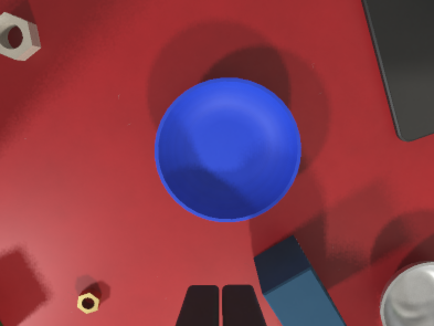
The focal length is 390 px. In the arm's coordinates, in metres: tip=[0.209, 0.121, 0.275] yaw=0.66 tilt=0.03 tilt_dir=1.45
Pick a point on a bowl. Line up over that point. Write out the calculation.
Bowl: pixel (227, 149)
Spot straight below the gripper: (213, 159)
Gap right in the picture ≈ 0.013 m
Gap up in the picture ≈ 0.008 m
Picture right, in the arm's axes = (cos(yaw), sin(yaw)) = (cos(0.66), sin(0.66)) = (0.790, 0.613)
Picture up, in the arm's axes = (-sin(yaw), cos(yaw)) = (-0.613, 0.790)
Move = gap right * picture right + gap up * picture up = 0.013 * (0.790, 0.613) + 0.008 * (-0.613, 0.790) = (0.005, 0.014) m
New position = tip + move = (0.209, 0.121) + (0.005, 0.014) = (0.214, 0.135) m
Distance to move = sqrt(0.005^2 + 0.014^2) = 0.015 m
Lined up before the move (within 0.02 m)? 0.015 < 0.02, so yes
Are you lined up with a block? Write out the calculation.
Block: pixel (298, 297)
Spot straight below the gripper: (213, 159)
Gap right in the picture ≈ 0.066 m
Gap up in the picture ≈ -0.102 m
Picture right, in the arm's axes = (cos(yaw), sin(yaw)) = (cos(0.66), sin(0.66)) = (0.790, 0.613)
Picture up, in the arm's axes = (-sin(yaw), cos(yaw)) = (-0.613, 0.790)
Move = gap right * picture right + gap up * picture up = 0.066 * (0.790, 0.613) + (-0.102) * (-0.613, 0.790) = (0.115, -0.040) m
New position = tip + move = (0.209, 0.121) + (0.115, -0.040) = (0.324, 0.081) m
Distance to move = sqrt(0.115^2 + (-0.040)^2) = 0.122 m
Lined up (within 0.02 m)? 0.122 >= 0.02, so no
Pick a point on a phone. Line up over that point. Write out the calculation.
Phone: pixel (417, 46)
Spot straight below the gripper: (213, 159)
Gap right in the picture ≈ 0.177 m
Gap up in the picture ≈ 0.098 m
Picture right, in the arm's axes = (cos(yaw), sin(yaw)) = (cos(0.66), sin(0.66)) = (0.790, 0.613)
Picture up, in the arm's axes = (-sin(yaw), cos(yaw)) = (-0.613, 0.790)
Move = gap right * picture right + gap up * picture up = 0.177 * (0.790, 0.613) + 0.098 * (-0.613, 0.790) = (0.080, 0.186) m
New position = tip + move = (0.209, 0.121) + (0.080, 0.186) = (0.289, 0.307) m
Distance to move = sqrt(0.080^2 + 0.186^2) = 0.202 m
Lined up before the move (within 0.02 m)? 0.202 >= 0.02, so no
